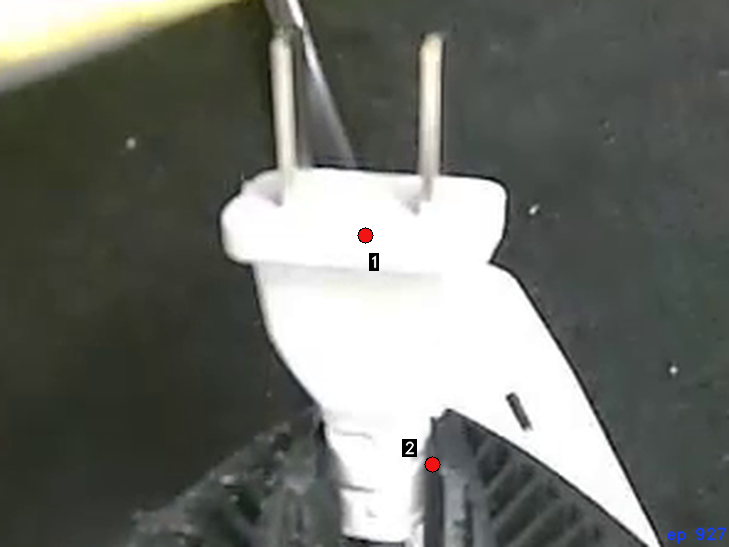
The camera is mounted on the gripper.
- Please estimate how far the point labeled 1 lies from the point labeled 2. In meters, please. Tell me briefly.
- They're about 0.028 metres apart.
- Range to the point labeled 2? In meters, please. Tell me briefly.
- Its depth is about 0.119 metres.
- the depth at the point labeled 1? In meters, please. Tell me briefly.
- It's roughly 0.106 metres from the lens.
